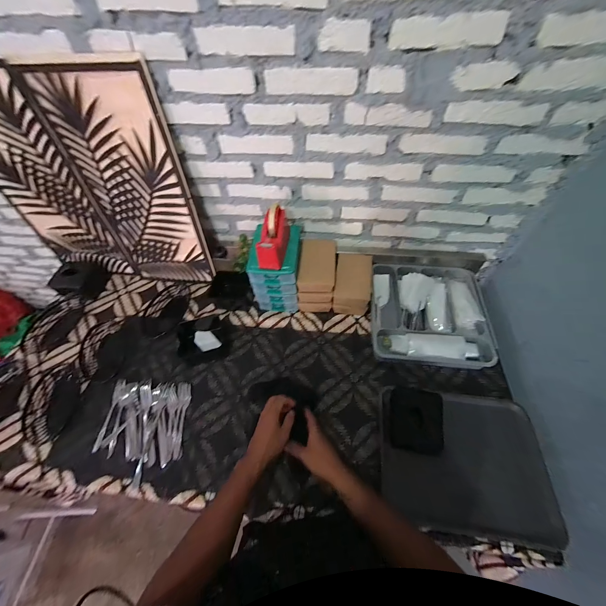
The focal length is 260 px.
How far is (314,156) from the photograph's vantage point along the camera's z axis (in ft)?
2.152

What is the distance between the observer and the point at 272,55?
0.506m

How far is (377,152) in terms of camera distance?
2.084 feet

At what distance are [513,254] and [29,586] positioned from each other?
233.8cm

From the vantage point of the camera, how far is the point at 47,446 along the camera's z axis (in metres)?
0.671

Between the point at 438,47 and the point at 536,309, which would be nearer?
the point at 438,47

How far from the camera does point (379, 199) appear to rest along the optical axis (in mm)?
736

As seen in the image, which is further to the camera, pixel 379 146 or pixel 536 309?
pixel 536 309

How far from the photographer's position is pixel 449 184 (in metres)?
0.678

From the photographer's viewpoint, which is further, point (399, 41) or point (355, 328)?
point (355, 328)

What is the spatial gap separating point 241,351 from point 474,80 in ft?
2.739

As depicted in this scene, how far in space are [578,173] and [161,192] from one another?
1.082m

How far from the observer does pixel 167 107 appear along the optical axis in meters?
0.588

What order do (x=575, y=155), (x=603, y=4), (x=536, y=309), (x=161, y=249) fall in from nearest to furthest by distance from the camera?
(x=603, y=4) < (x=575, y=155) < (x=536, y=309) < (x=161, y=249)

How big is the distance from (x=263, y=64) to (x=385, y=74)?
24.7 centimetres

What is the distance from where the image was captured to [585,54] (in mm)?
454

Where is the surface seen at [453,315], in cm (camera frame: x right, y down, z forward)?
(45.8, 3.7, 77.6)

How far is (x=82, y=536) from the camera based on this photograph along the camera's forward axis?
49.97 inches

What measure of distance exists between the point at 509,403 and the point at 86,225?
136.9cm

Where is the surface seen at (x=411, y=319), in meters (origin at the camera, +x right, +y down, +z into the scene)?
(0.336, 0.051, 0.791)

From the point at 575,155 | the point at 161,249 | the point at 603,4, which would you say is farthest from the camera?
the point at 161,249

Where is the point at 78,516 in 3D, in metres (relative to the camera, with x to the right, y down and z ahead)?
(-1.126, 1.073, 1.280)

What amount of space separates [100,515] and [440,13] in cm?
223.7
